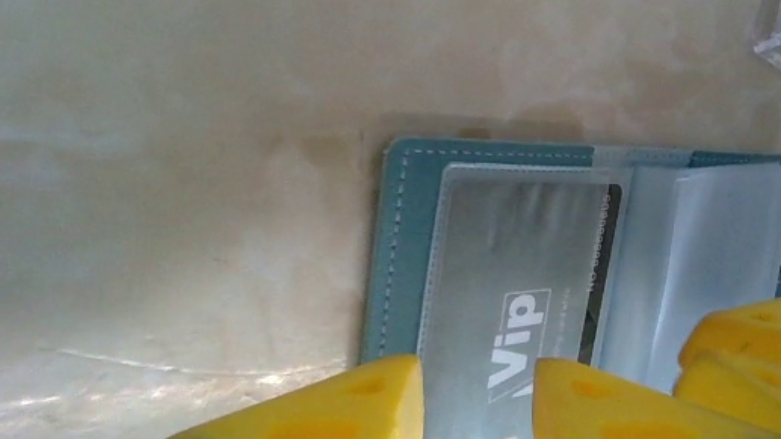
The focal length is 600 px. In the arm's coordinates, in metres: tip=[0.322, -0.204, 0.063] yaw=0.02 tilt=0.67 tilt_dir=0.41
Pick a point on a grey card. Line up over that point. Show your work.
Grey card: at (518, 236)
Spot straight below the gripper: (364, 296)
Gap right in the picture: about 0.039 m
Gap up in the picture: about 0.007 m
Picture right, in the arm's axes = (cos(yaw), sin(yaw)) = (cos(0.02), sin(0.02)) = (1.000, 0.020)
Picture up, in the arm's axes = (-sin(yaw), cos(yaw)) = (-0.020, 1.000)
Move = gap right * picture right + gap up * picture up = 0.039 * (1.000, 0.020) + 0.007 * (-0.020, 1.000) = (0.039, 0.008) m
Goal = tip + move = (0.322, -0.204) + (0.039, 0.008) = (0.361, -0.196) m
Length of the move = sqrt(0.039^2 + 0.008^2) = 0.040 m
Lined up before moving (within 0.02 m)? 0.040 >= 0.02, so no
